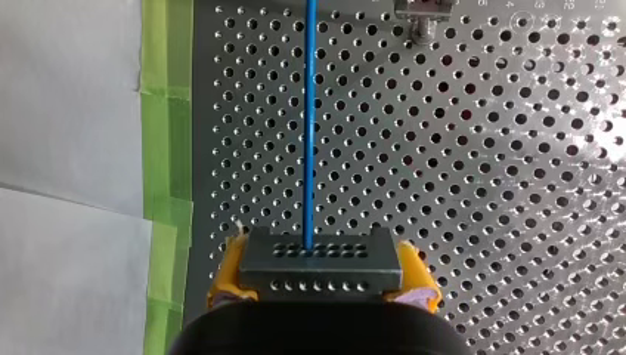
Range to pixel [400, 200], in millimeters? 375mm
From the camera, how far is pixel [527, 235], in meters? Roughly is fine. 0.36m
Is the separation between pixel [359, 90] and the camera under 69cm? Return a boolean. true
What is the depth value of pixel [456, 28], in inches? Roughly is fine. 13in
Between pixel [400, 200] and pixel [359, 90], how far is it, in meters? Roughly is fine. 0.10m
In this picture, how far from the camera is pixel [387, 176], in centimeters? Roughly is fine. 37cm
